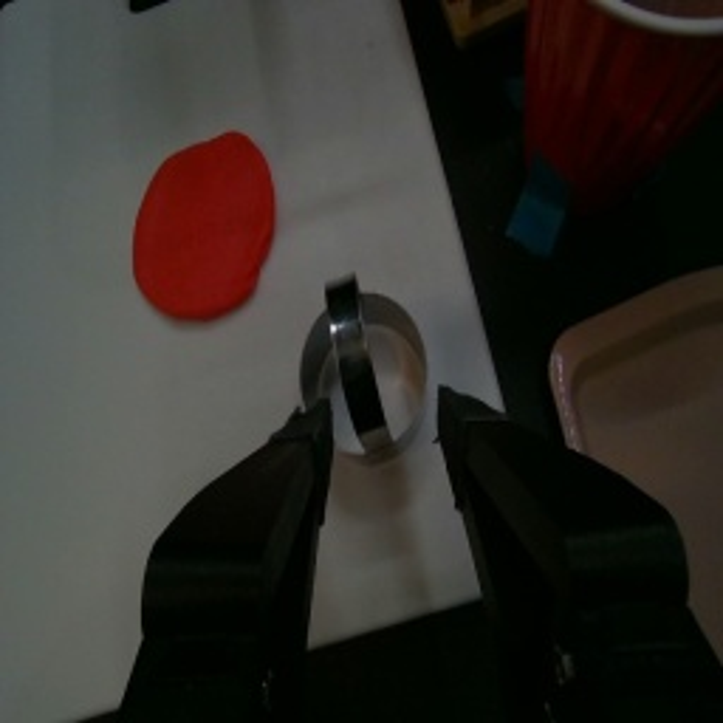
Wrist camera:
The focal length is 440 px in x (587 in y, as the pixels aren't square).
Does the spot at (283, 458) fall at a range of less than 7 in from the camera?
yes
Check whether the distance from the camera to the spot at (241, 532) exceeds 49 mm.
yes
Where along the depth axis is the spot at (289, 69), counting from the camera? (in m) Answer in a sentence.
The range from the camera to the spot at (289, 69) is 0.261 m.
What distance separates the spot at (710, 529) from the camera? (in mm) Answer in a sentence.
The spot at (710, 529) lies at roughly 199 mm from the camera.
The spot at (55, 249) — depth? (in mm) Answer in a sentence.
From where the picture was taken, the spot at (55, 249) is about 259 mm away.
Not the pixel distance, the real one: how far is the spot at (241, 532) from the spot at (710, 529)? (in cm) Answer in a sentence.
In the real scene, the spot at (241, 532) and the spot at (710, 529) are separated by 22.1 cm, point to point.
